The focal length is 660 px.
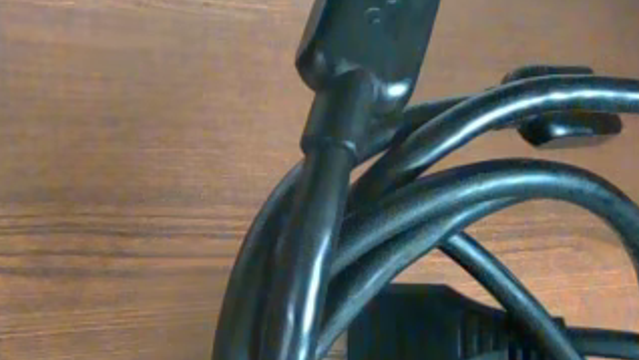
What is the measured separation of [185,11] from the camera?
40.5 centimetres

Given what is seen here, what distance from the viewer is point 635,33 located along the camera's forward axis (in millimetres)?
625

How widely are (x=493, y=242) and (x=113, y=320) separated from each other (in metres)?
0.248

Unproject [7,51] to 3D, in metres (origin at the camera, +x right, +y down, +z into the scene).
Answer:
(-0.169, -0.070, 0.340)

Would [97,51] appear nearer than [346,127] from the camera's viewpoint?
No

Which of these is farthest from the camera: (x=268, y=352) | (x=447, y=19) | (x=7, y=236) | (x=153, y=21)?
(x=447, y=19)

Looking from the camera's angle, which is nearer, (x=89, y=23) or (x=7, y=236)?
(x=7, y=236)

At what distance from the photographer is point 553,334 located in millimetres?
128

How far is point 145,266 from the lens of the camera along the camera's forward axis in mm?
324

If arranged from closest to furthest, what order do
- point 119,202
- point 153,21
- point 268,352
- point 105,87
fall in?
point 268,352, point 119,202, point 105,87, point 153,21

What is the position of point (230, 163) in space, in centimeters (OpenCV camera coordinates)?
(-5.2, -0.9, 37.2)

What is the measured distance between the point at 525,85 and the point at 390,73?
26 mm

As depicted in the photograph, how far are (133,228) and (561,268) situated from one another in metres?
0.287

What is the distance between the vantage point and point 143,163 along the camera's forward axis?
0.348 m

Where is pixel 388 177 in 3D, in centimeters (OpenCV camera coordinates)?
(1.0, 0.0, 10.0)

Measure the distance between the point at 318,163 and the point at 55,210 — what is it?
10.38 inches

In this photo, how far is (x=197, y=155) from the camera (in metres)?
0.364

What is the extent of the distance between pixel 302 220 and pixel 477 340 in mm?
72

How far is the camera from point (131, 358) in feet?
0.990

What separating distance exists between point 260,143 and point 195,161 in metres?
0.043

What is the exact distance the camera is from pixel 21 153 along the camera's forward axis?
0.319m

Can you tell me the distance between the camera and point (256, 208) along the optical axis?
367 mm

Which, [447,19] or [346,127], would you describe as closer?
[346,127]
